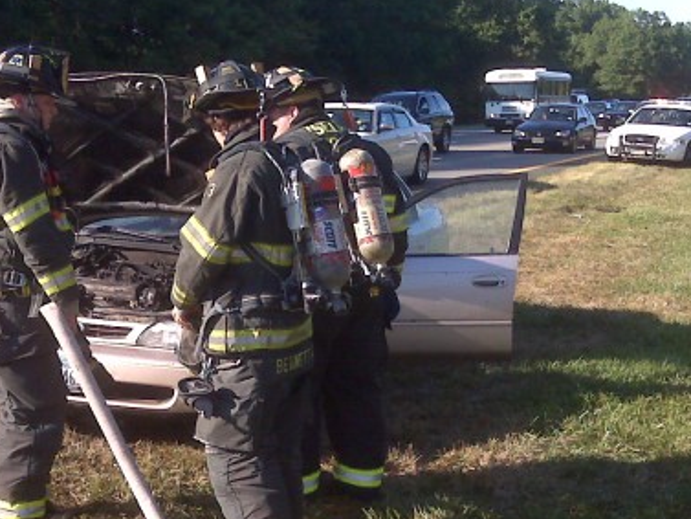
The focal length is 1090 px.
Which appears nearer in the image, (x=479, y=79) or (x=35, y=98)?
(x=35, y=98)

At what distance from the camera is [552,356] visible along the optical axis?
6.67 meters

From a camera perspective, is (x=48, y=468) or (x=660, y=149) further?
(x=660, y=149)

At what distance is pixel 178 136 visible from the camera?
5.64 meters

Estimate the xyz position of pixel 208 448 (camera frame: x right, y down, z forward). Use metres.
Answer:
(-0.46, 0.63, 3.64)

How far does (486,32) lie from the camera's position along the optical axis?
3113 inches

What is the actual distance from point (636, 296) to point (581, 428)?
3.64 metres

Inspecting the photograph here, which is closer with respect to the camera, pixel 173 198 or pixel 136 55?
pixel 173 198

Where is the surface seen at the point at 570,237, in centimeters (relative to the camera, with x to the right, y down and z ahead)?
(245, -24, 1192)

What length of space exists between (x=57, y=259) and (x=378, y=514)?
1593 mm

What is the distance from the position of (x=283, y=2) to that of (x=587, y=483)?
44.4 meters

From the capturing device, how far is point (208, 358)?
3.61 metres

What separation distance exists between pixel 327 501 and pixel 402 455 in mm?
655

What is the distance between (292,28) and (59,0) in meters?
14.4

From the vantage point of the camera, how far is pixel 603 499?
14.6 feet

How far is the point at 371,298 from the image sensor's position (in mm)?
4314

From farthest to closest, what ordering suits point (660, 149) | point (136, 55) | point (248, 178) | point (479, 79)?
1. point (479, 79)
2. point (136, 55)
3. point (660, 149)
4. point (248, 178)

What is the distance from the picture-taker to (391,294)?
4.45 m

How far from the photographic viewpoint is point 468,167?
23237 millimetres

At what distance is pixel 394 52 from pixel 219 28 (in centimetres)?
2090

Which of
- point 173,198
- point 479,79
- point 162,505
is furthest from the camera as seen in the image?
point 479,79

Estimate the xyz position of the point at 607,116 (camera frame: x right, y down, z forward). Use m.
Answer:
(11.91, -6.48, 50.00)

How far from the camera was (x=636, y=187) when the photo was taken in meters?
17.9
